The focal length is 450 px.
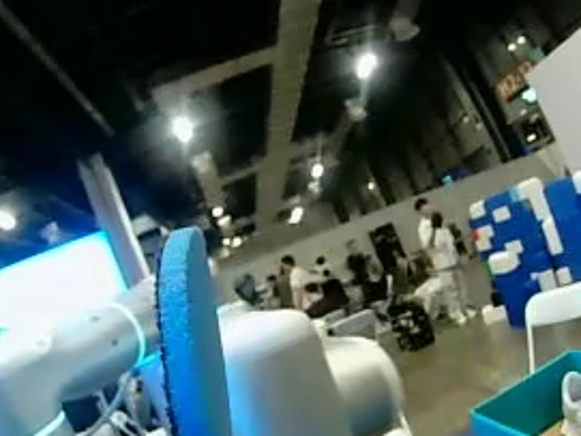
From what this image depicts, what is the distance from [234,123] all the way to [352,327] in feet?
13.97

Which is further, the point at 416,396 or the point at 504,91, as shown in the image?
the point at 504,91

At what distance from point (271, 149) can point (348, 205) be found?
59.93 inches

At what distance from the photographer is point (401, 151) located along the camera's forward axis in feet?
25.87

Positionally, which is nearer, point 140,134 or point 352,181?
point 140,134

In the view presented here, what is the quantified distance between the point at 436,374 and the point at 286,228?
3.66m

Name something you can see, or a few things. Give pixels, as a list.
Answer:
- insole (196,422)

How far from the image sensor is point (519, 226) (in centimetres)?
441.9

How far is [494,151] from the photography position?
6734 millimetres

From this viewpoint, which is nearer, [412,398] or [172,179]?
[412,398]

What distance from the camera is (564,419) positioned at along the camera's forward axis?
728mm

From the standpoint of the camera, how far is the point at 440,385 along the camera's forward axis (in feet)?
11.50

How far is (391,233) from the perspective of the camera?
6793 millimetres

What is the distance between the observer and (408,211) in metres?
6.95

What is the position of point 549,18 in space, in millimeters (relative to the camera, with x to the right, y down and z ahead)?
(3707, -3049, 5238)

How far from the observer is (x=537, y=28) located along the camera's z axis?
5566 millimetres

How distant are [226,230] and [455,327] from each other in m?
3.59

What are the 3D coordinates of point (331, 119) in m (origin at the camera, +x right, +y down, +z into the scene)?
(0.725, -1.728, 7.733)
